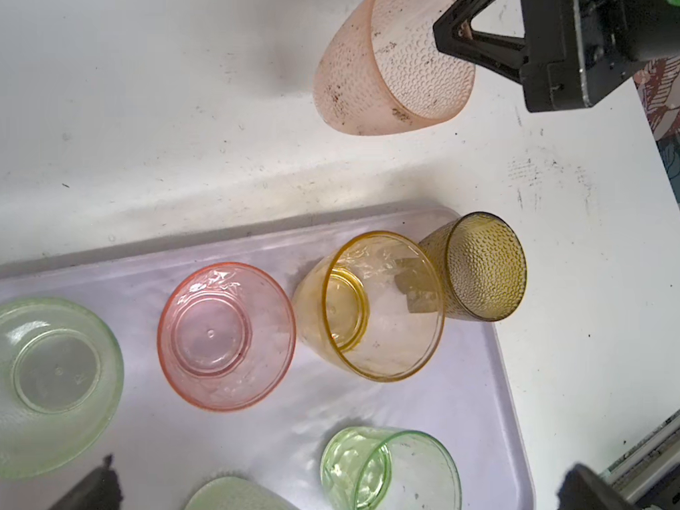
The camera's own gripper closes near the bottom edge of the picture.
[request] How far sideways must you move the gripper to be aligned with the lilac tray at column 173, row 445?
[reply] 10.4 cm left
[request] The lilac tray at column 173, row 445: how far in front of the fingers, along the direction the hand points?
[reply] about 14.2 cm
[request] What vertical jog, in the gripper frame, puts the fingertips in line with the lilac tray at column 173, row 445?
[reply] 15.9 cm down
